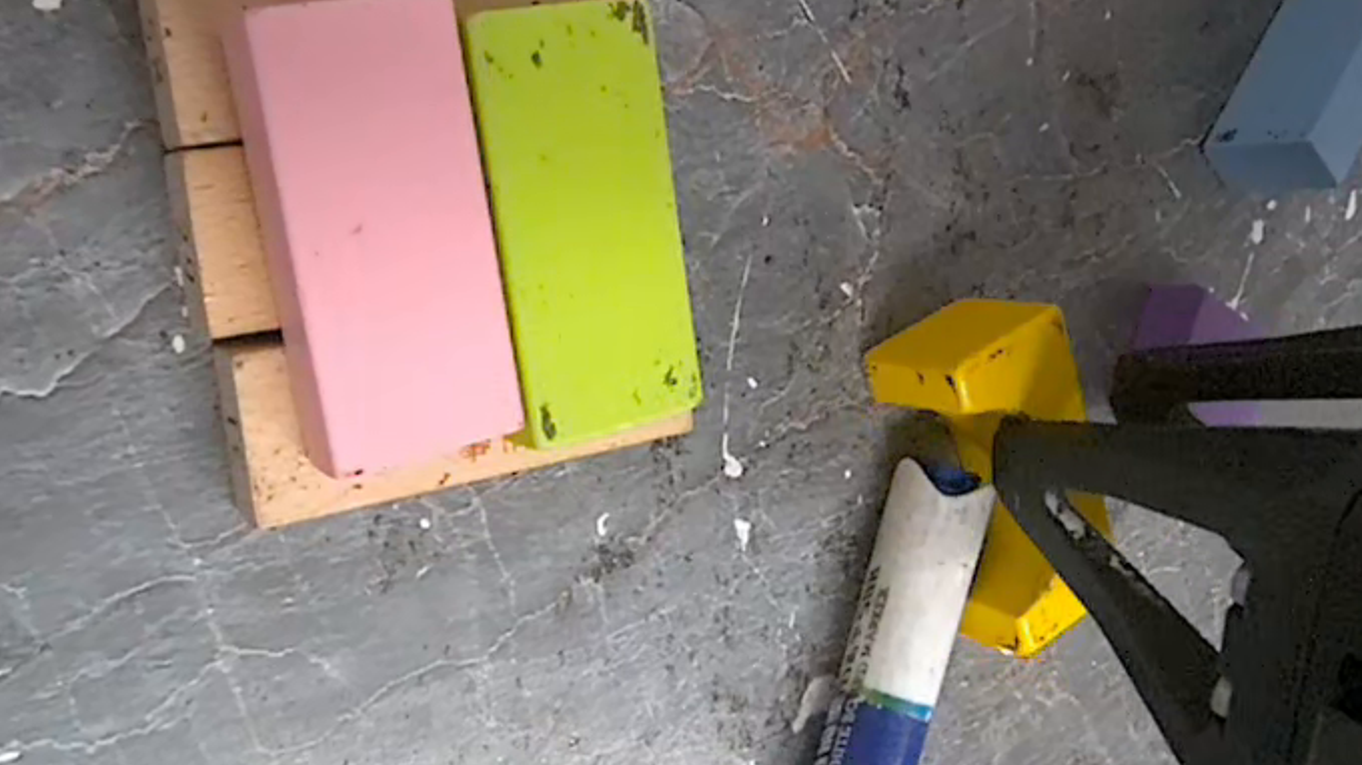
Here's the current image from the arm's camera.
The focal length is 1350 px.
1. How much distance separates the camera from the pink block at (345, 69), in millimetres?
182 millimetres
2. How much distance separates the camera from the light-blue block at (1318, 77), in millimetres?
294 millimetres
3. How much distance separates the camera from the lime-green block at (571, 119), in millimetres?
199 millimetres
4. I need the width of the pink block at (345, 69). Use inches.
1.2 inches
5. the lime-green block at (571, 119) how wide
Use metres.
0.029 metres
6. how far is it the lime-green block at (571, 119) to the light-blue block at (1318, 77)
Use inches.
7.3 inches
